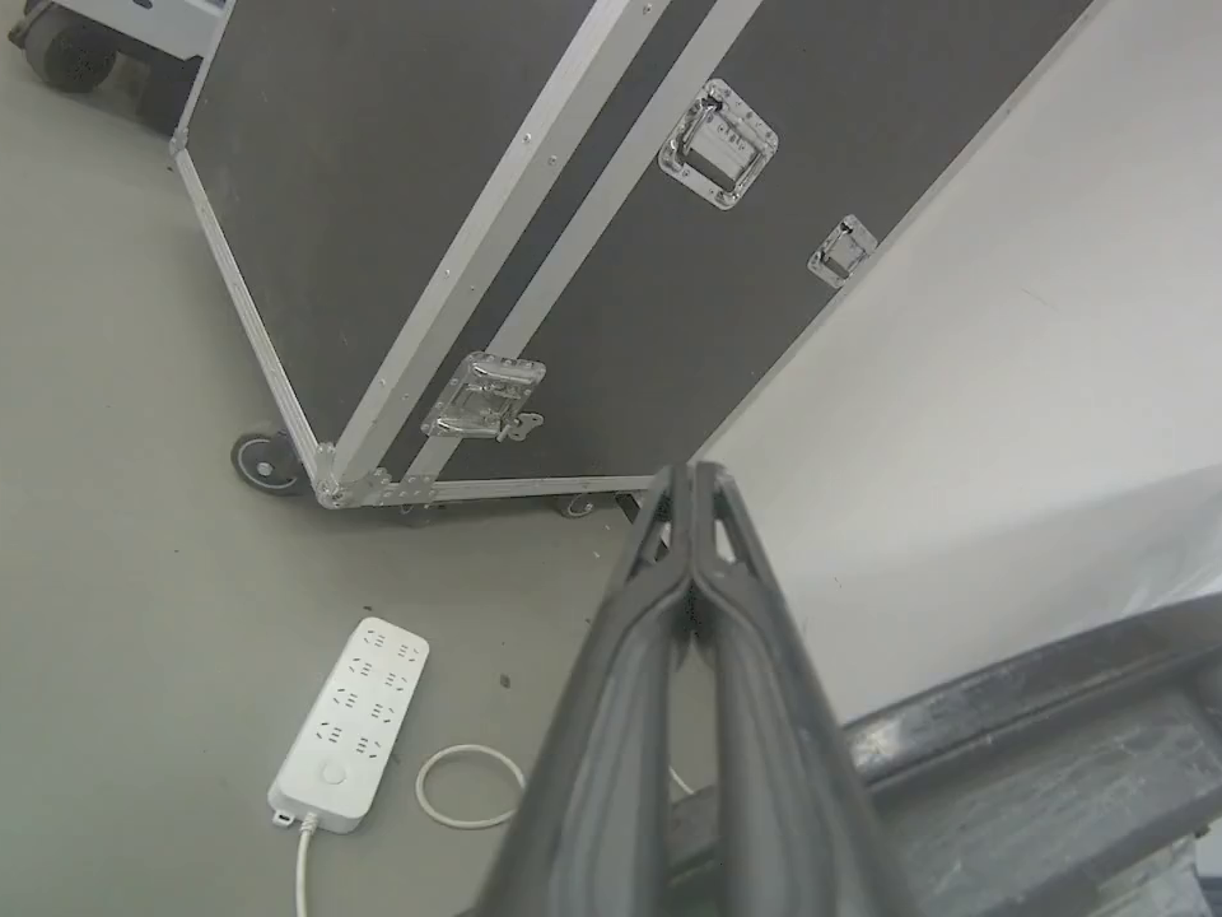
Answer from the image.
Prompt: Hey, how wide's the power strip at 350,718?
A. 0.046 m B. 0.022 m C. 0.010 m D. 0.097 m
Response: D

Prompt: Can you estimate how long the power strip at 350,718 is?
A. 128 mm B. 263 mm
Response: B

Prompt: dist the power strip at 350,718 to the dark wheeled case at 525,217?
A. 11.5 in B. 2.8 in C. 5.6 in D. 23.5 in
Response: D

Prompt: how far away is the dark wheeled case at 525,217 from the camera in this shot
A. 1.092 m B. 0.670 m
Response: B

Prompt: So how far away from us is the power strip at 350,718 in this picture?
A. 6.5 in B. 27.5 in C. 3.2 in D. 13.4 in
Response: B

